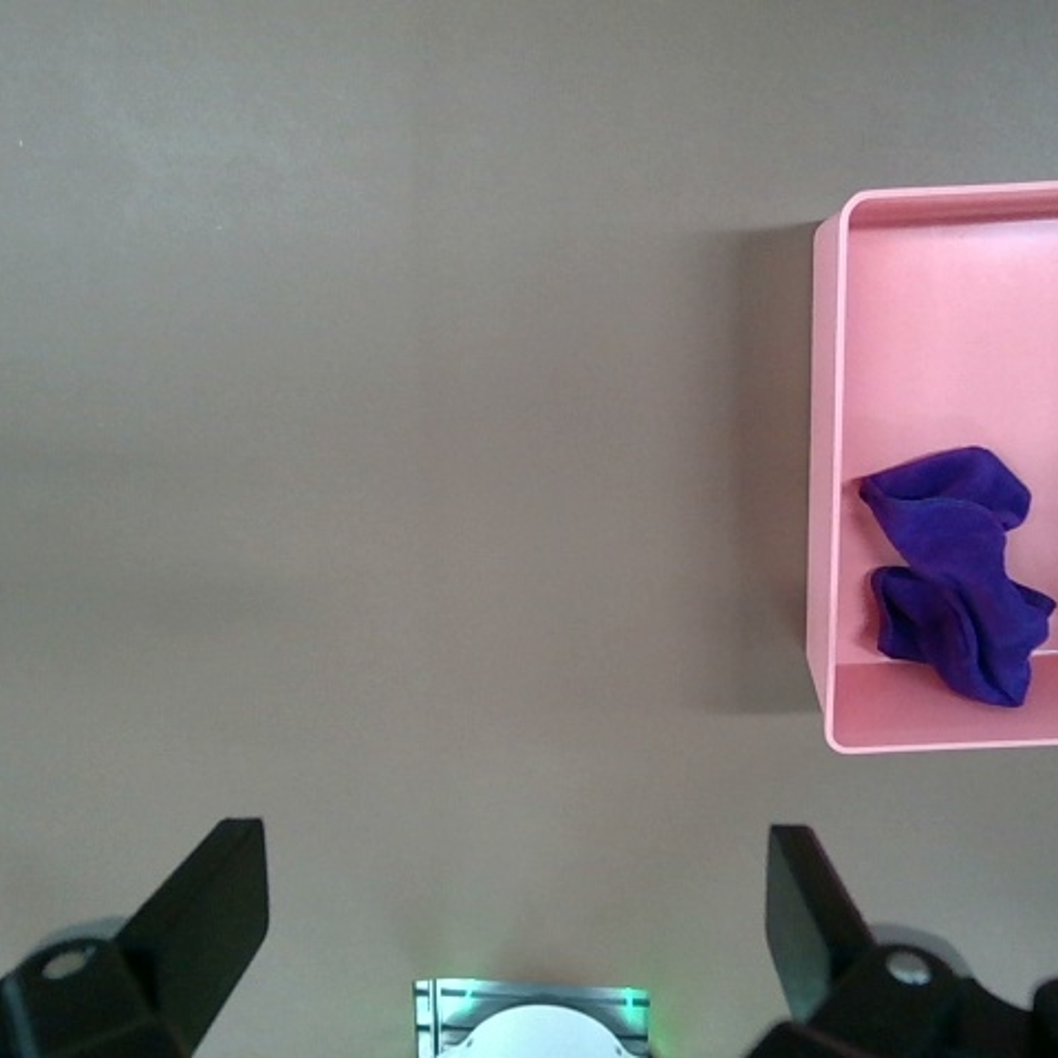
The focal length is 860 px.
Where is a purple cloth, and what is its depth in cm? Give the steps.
Position in the image: (946, 508)
Endpoints: (946, 452), (974, 697)
Size in the image = √((974 - 946)² + (697 - 452)²) = 247 px
True size ≈ 15.9 cm
Depth = focal length · true size / size in the image = 860 · 15.9 / 247 = 55.4 cm
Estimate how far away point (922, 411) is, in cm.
55.5
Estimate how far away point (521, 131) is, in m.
0.51
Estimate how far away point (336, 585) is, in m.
0.60
